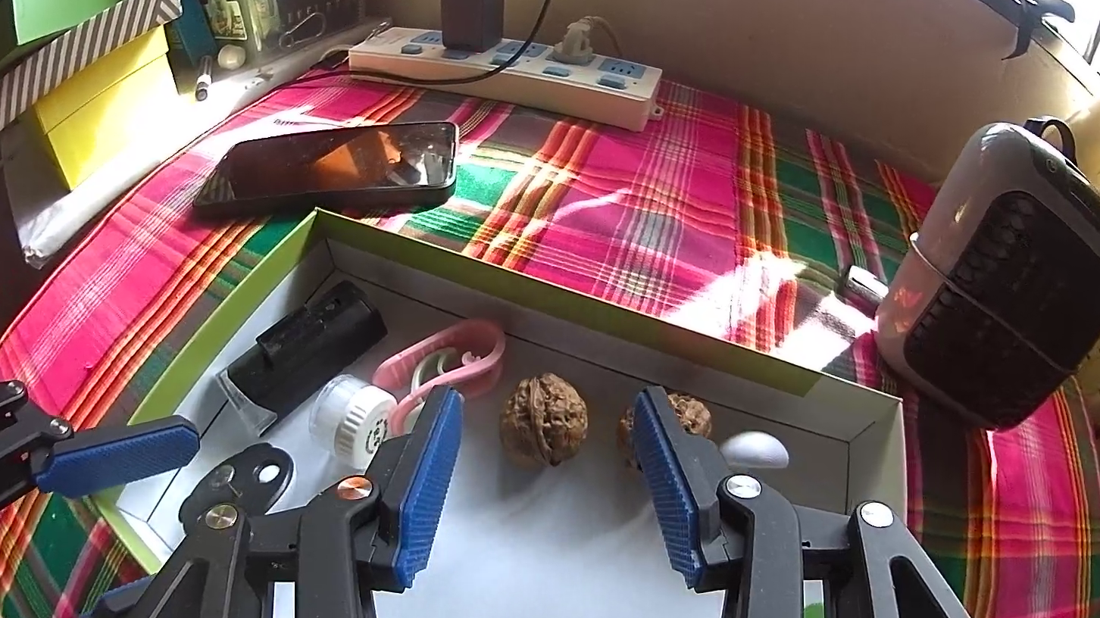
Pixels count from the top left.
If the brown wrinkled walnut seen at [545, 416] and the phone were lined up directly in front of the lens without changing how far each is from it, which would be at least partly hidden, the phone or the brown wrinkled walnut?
the phone
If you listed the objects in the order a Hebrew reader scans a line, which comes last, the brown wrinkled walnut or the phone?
the phone
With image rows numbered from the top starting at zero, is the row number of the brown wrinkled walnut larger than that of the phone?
yes
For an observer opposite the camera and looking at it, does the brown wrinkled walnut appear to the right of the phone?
no
